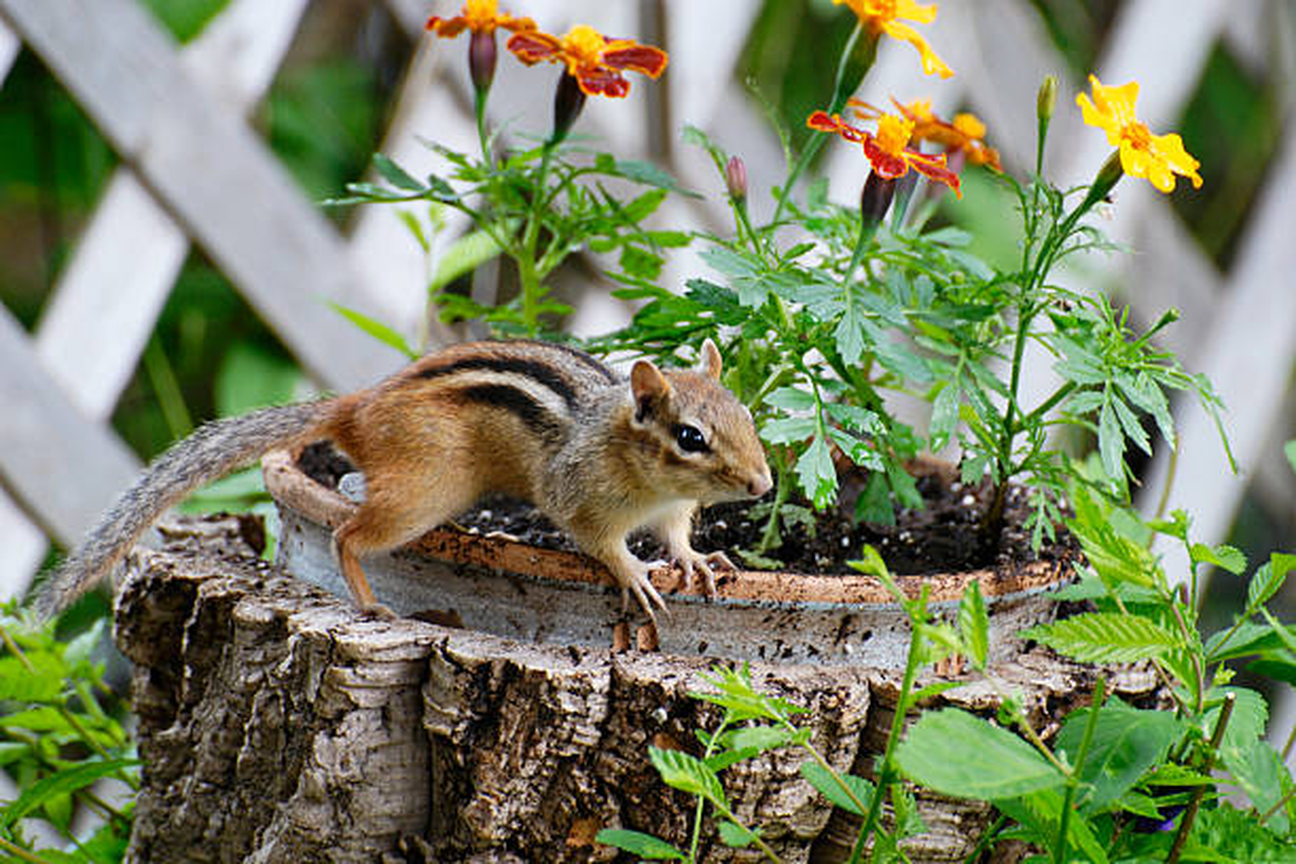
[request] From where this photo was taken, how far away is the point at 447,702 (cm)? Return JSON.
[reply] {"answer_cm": 54.8}
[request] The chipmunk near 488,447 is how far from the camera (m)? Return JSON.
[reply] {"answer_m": 0.608}
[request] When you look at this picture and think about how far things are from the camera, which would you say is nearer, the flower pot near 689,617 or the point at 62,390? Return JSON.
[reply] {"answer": "flower pot near 689,617"}
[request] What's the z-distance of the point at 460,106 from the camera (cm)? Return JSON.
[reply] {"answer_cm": 87.6}
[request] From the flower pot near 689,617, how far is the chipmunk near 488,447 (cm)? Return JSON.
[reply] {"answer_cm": 8.7}
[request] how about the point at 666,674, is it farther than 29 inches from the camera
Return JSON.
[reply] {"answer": false}
